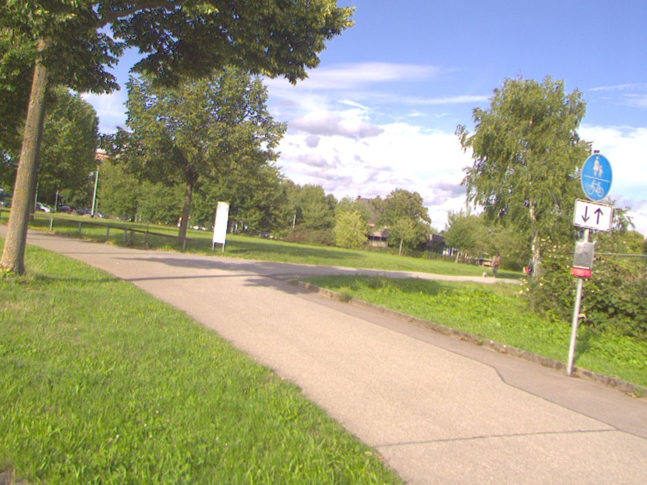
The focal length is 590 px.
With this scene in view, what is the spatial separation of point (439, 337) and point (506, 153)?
25363 millimetres

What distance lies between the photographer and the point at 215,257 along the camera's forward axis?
21.8 metres

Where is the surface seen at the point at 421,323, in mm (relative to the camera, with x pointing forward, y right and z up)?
(10431, 1684, -1361)

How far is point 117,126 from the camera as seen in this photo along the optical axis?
2048 centimetres

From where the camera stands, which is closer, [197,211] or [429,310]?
[429,310]

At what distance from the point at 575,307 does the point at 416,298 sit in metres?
3.67

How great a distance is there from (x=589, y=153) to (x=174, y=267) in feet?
87.5

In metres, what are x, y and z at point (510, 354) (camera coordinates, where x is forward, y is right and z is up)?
(8.83, 2.70, -1.56)

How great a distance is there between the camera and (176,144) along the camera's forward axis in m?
20.3

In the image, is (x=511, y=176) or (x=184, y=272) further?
(x=511, y=176)

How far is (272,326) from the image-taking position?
8598 millimetres

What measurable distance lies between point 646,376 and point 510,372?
2308 mm

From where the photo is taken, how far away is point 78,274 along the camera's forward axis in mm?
11647

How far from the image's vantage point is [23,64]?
10.2 metres

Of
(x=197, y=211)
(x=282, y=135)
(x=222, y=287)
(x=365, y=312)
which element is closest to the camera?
(x=365, y=312)

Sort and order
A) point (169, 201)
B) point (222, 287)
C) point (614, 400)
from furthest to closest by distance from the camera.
1. point (169, 201)
2. point (222, 287)
3. point (614, 400)

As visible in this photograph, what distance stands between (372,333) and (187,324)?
2855mm

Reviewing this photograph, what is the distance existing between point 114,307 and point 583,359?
23.2ft

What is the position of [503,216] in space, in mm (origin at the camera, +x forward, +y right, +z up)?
(35534, 10426, 1500)

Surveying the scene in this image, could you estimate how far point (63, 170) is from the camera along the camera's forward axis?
2920 cm

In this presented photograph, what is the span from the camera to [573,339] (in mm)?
11148

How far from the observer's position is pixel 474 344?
9.28 meters
